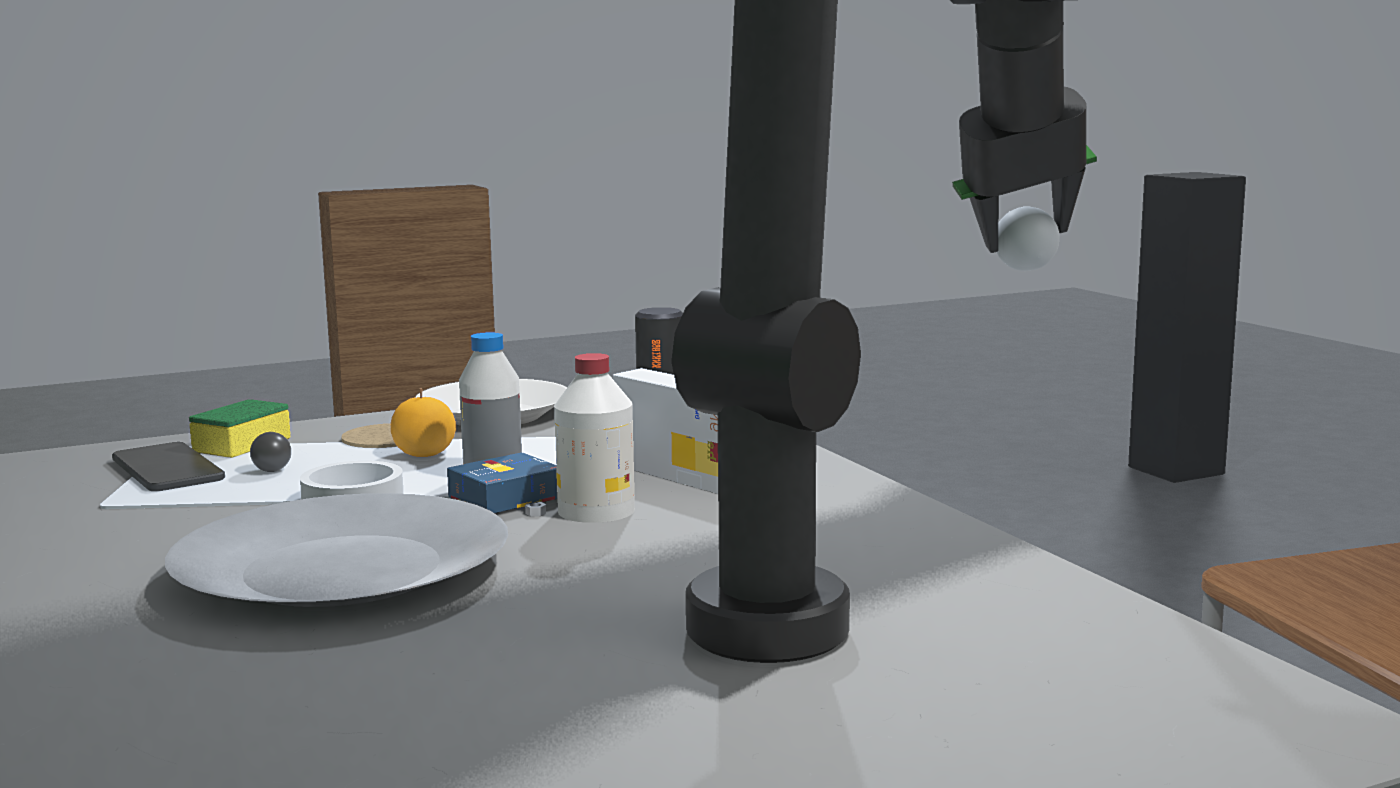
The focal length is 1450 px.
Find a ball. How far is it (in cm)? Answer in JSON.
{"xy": [270, 451], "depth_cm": 141.4}
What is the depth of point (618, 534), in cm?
124.0
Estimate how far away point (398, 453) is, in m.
1.497
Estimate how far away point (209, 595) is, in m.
1.110
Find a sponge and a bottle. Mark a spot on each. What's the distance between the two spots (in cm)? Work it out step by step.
Sponge: at (237, 426), depth ≈ 148.9 cm
Bottle: at (594, 445), depth ≈ 125.7 cm
Difference across the image ≈ 38.4 cm
Depth difference = 148.9 - 125.7 = 23.2 cm
Total distance = √(difference across the image² + depth difference²) = √(38.4² + 23.2²) = 44.9 cm
